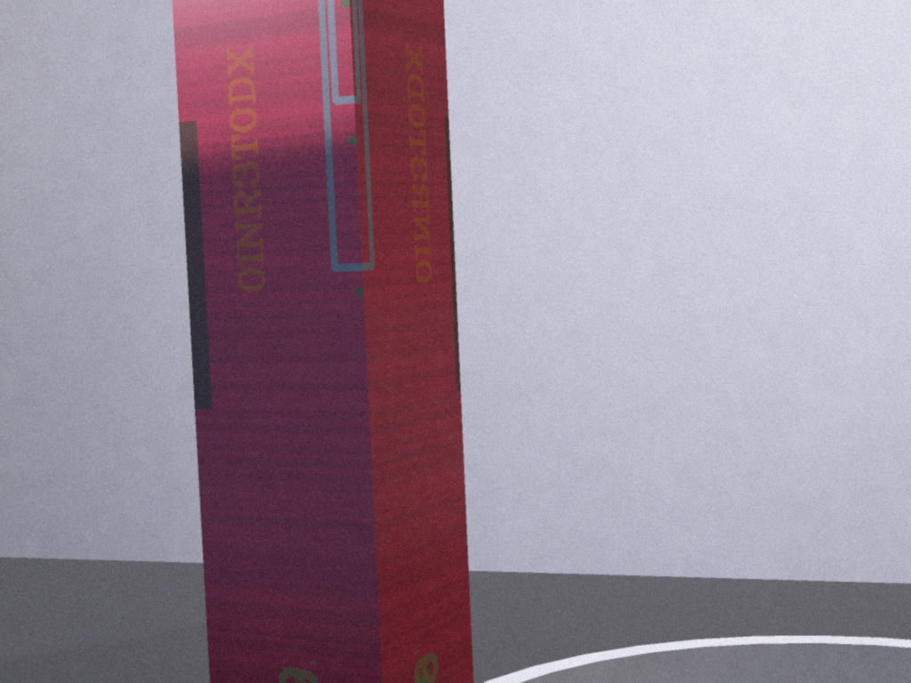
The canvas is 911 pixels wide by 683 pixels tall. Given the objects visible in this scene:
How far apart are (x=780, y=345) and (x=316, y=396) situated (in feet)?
7.652

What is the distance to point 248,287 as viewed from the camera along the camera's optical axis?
0.318m

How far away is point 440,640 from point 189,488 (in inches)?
110.96

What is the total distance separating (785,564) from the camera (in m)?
2.595

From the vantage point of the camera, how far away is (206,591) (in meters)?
0.329

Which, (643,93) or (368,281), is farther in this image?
(643,93)

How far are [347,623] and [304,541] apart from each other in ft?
0.063

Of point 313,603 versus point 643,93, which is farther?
point 643,93

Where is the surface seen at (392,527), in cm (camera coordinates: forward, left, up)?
(31.3, 1.3, -3.9)

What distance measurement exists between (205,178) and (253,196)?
1.3cm

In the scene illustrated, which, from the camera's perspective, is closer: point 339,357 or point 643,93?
point 339,357

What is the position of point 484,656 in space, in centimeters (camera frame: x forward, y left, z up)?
(45.6, -0.9, -9.5)

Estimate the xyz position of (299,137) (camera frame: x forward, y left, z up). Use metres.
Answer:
(0.309, 0.032, 0.042)

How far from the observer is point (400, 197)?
1.041 feet

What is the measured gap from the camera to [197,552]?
10.141ft

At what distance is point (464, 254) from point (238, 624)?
2.482 metres

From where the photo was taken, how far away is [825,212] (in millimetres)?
2523

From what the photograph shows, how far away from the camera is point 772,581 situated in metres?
0.538

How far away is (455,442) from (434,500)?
0.016m

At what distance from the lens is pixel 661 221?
8.658 feet

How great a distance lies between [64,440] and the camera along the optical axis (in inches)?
126.33
